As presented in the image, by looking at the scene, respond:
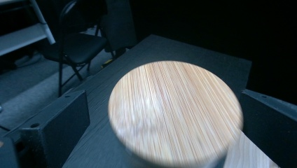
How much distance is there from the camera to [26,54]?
5.485ft

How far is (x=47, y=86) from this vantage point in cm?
134.6

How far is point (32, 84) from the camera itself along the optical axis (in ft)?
4.482

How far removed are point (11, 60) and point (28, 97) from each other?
2.011ft

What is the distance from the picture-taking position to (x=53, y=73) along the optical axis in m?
1.489

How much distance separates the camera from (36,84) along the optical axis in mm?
1366

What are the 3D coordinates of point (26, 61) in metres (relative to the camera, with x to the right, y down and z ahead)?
(-1.329, -0.247, 1.653)

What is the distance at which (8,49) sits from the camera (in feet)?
4.313

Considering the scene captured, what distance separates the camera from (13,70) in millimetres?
1528

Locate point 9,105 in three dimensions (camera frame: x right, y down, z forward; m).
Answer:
(-1.089, 0.171, 1.185)

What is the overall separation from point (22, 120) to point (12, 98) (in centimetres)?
29.0

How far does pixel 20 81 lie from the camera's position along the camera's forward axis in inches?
55.07

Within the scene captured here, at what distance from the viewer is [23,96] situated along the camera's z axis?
1257 millimetres

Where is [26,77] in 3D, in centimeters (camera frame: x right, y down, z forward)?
(-116.2, -6.1, 144.6)
